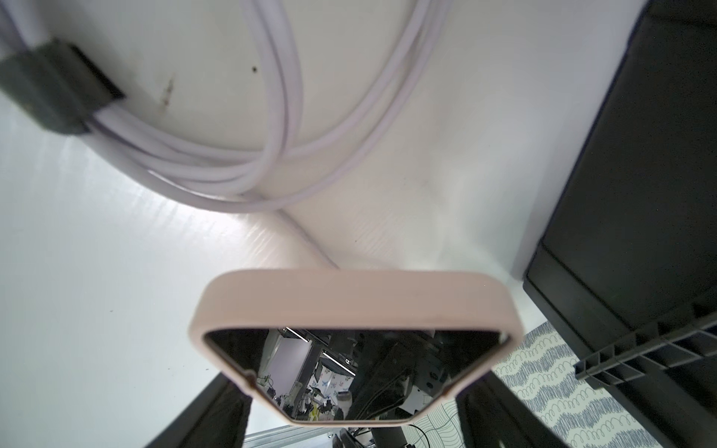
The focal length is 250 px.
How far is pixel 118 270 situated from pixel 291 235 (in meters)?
0.068

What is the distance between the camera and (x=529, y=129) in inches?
5.34

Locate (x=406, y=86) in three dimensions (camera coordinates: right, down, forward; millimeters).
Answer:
(19, -46, 94)

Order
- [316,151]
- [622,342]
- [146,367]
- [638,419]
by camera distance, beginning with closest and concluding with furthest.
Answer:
[316,151] → [146,367] → [622,342] → [638,419]

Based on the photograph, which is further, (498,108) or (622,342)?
(622,342)

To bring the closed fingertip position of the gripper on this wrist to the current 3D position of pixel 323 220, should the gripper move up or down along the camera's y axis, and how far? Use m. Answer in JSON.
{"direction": "up", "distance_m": 0.050}

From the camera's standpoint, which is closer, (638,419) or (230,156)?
(230,156)

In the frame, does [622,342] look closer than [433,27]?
No

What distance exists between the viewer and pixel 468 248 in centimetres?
20.0

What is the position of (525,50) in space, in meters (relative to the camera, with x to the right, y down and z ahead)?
(0.071, -0.065, 0.104)

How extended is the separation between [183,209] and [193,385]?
5.98 inches

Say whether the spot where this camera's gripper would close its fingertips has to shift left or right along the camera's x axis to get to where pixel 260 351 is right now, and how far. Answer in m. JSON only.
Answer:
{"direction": "left", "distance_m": 0.029}

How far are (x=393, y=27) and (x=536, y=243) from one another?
25.0 centimetres

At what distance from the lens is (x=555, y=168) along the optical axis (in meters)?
0.171

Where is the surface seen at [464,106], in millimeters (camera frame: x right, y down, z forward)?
(49, -46, 111)

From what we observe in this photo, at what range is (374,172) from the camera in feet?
0.379

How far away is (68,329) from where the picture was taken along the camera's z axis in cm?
10.9

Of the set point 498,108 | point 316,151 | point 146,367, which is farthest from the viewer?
point 146,367

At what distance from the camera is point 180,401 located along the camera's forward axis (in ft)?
0.618

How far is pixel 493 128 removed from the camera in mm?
126

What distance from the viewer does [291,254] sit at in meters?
0.130

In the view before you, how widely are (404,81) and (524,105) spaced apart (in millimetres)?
72

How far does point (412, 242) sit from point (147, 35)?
14.7 centimetres

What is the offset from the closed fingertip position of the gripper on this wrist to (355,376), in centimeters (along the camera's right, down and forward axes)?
(0.0, 1.0, 0.8)

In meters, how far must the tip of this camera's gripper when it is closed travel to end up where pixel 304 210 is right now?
0.062

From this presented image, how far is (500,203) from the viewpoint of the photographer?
173mm

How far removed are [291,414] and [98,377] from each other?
0.383ft
